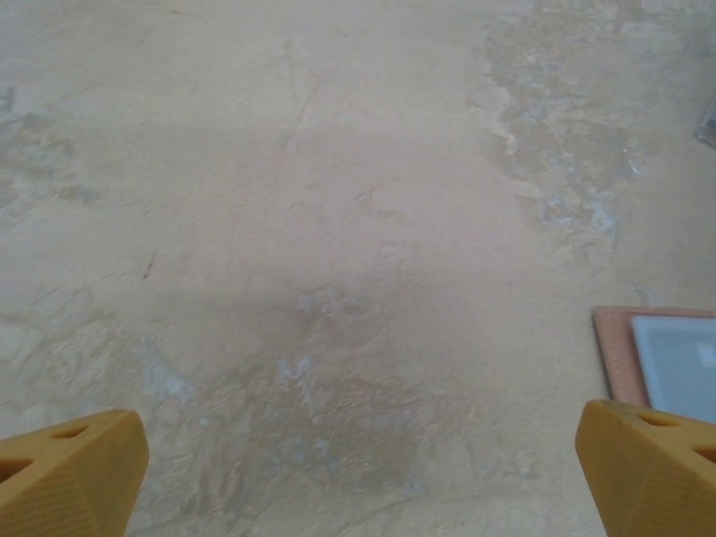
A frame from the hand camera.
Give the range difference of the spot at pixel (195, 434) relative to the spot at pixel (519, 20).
-11.5 centimeters

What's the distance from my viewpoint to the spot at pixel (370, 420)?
17.7 centimeters

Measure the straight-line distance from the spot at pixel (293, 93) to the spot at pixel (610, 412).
21.9 centimeters

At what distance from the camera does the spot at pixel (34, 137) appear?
21.9 centimeters

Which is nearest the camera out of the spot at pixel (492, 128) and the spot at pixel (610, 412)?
the spot at pixel (610, 412)

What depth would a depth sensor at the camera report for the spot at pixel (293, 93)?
24.4 centimeters

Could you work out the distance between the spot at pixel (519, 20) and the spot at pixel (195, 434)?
30.7 centimeters

